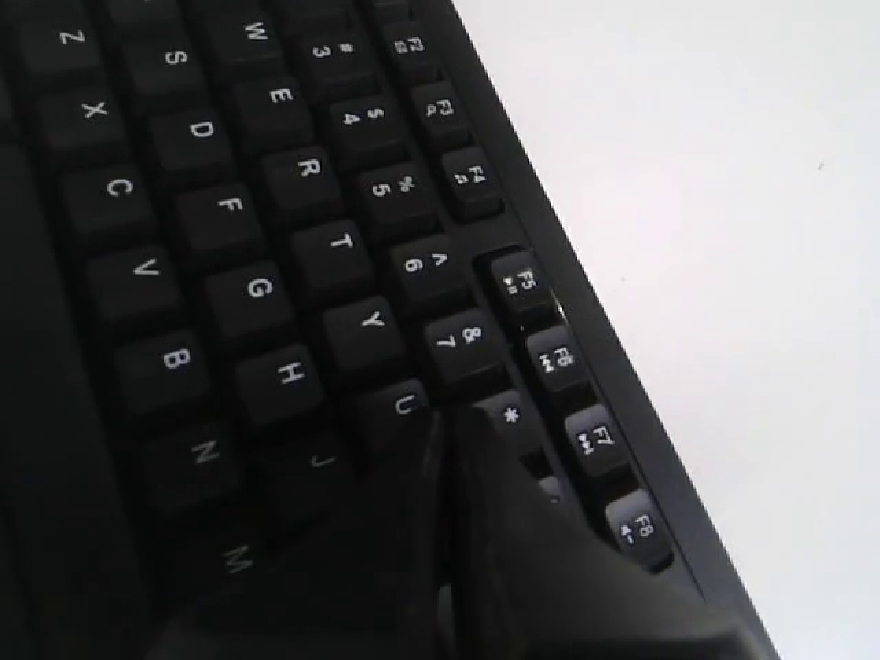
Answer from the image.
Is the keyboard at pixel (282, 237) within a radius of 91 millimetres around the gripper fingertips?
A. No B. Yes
B. Yes
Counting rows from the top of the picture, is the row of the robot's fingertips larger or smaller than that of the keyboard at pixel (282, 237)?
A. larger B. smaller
A. larger
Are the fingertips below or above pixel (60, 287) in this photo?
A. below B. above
A. below
